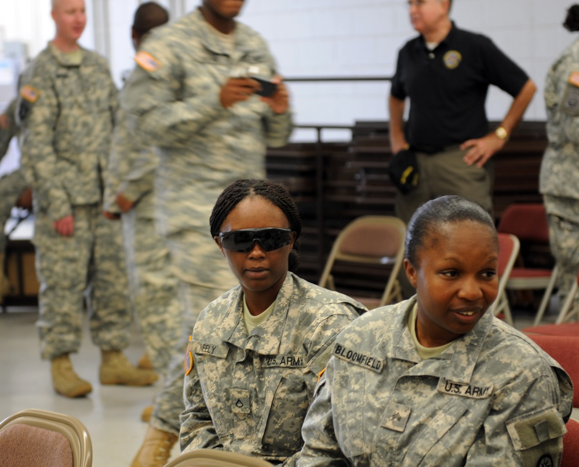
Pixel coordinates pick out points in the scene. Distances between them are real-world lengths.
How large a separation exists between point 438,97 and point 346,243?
1.60 meters

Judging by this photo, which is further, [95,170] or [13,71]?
[13,71]

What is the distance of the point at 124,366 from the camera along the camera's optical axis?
25.2ft

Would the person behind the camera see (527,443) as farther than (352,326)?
No

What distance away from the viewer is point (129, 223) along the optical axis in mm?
6660

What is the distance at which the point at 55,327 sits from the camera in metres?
7.42

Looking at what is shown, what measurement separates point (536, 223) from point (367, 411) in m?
6.46

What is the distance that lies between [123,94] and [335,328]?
6.57ft

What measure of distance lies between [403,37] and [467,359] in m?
10.4

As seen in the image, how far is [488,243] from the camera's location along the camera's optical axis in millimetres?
2567

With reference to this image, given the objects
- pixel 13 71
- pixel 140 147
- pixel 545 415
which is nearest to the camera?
pixel 545 415

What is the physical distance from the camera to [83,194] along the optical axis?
7374mm

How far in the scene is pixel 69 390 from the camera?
7.22 meters

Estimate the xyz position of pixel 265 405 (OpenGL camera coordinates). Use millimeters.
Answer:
(-50, -363, -3193)

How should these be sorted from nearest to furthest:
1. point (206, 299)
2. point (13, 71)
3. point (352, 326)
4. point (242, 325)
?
point (352, 326) → point (242, 325) → point (206, 299) → point (13, 71)

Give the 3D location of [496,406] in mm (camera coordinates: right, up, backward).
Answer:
(341, -285, -2486)

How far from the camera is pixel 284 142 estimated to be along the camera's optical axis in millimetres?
5173

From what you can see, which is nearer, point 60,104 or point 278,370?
point 278,370

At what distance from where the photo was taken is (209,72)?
4.81m

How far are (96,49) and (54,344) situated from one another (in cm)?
621

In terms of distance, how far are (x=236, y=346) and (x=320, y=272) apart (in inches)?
272

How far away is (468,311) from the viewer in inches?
100

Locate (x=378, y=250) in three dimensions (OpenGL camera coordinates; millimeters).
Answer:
(465, -91, -7850)
